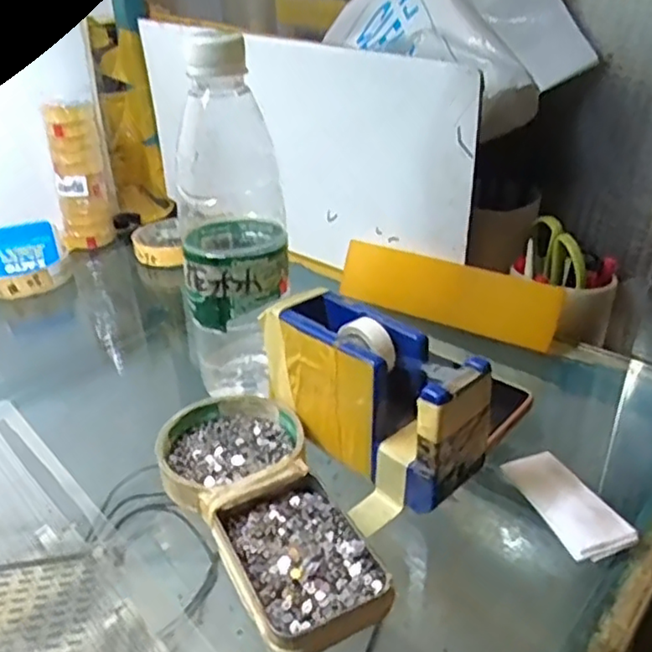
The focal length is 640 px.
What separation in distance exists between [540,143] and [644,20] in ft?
0.387

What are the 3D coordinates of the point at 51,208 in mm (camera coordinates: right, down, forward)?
(-291, -125, 681)

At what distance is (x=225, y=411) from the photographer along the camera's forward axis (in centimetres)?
40.6

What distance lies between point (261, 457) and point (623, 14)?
41.7 cm

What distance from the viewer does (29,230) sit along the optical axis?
611 millimetres

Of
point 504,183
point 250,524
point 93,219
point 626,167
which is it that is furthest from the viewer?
point 93,219

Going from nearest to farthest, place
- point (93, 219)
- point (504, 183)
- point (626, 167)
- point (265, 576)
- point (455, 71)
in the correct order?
1. point (265, 576)
2. point (455, 71)
3. point (626, 167)
4. point (504, 183)
5. point (93, 219)

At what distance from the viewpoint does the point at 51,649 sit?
0.914 ft

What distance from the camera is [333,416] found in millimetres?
364

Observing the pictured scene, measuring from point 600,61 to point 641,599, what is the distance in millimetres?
397

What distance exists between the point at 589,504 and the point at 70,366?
0.610 m

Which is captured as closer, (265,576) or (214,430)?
(265,576)

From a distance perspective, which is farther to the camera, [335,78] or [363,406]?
[335,78]

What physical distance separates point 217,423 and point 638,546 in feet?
0.800

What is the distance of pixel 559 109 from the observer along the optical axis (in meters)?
0.534

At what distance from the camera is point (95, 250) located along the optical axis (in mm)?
699

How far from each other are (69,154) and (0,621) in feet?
1.587

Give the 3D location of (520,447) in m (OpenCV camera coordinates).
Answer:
(0.200, 0.125, 0.657)

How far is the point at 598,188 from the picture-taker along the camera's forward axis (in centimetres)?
53.0

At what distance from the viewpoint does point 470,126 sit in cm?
46.2

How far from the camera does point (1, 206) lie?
0.662m

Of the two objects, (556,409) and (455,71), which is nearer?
(455,71)

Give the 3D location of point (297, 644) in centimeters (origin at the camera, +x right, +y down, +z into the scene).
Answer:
(-1.2, 13.2, 26.6)
